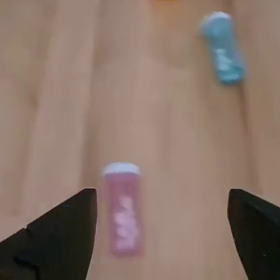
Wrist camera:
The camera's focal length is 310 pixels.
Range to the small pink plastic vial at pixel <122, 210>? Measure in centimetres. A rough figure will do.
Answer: 23
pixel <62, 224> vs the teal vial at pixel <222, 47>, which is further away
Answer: teal vial at pixel <222, 47>
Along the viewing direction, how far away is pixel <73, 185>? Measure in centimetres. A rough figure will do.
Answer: 25
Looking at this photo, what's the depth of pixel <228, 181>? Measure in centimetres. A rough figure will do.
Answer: 24
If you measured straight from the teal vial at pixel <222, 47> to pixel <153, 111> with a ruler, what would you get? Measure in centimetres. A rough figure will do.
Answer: 9
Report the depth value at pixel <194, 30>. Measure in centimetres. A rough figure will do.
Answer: 31
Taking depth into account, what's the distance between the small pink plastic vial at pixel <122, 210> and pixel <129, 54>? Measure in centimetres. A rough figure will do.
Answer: 15
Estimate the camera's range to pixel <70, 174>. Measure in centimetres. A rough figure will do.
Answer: 25
